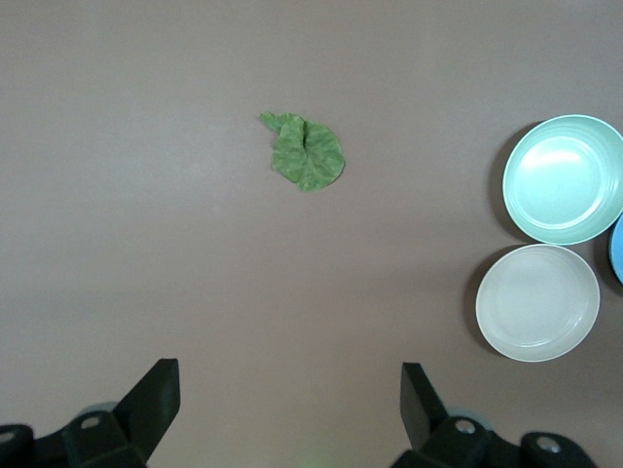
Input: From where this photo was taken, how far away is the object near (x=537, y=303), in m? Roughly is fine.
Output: Depth: 0.62 metres.
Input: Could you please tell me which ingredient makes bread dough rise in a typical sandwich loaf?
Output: Yeast
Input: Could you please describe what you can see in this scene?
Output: The view looks down on a plain, greyish surface with a green leaf lying near the upper middle. Round dishes are grouped at the right, one of them cut off by the edge of the photo. Two dark gripper fingers reach in from the bottom.
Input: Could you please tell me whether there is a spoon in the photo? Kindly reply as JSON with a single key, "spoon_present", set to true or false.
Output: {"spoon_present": false}
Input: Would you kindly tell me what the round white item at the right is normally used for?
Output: It is normally used for serving or holding food.
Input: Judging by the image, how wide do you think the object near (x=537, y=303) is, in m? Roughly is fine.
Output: I'd say 0.20 metres.
